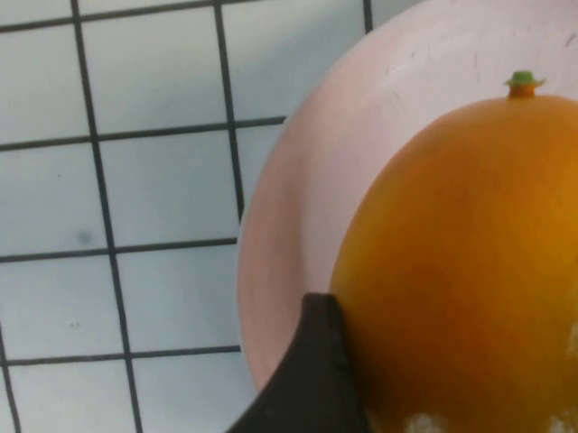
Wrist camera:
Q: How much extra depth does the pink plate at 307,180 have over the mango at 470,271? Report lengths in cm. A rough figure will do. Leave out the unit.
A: 9
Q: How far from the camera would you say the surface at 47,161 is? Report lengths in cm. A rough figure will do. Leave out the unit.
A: 20
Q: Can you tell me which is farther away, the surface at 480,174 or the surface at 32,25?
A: surface at 32,25
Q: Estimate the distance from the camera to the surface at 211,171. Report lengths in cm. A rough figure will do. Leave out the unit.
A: 19
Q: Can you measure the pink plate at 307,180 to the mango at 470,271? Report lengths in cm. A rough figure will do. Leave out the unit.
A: 9
